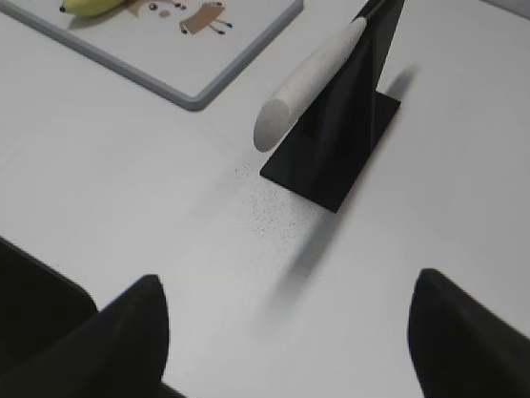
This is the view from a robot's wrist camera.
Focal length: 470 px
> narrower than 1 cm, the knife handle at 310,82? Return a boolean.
False
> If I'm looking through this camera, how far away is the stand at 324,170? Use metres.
The stand at 324,170 sits about 0.421 m away.
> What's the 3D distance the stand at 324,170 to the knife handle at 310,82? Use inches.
About 5.9 in apart.
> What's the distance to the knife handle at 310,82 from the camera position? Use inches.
The depth is 10.9 in.
